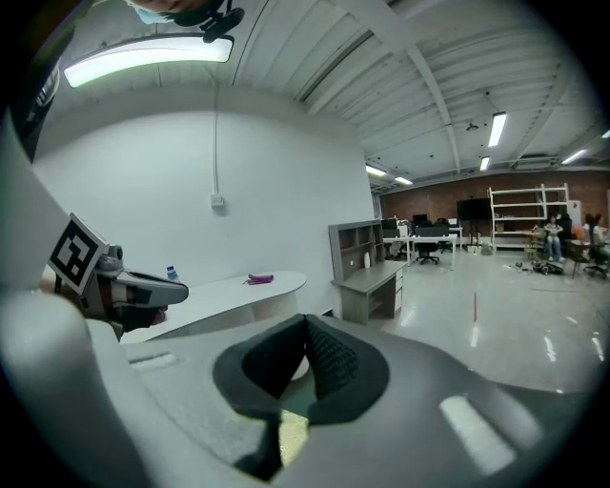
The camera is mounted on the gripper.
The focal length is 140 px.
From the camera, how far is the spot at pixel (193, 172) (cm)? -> around 83.3 centimetres
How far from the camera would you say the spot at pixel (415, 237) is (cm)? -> around 311.3 centimetres
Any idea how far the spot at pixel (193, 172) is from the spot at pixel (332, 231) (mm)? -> around 1327 millimetres
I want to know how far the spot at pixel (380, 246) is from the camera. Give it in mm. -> around 1867 millimetres
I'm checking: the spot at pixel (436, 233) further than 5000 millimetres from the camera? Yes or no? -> no
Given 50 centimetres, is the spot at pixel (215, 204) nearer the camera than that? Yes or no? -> no
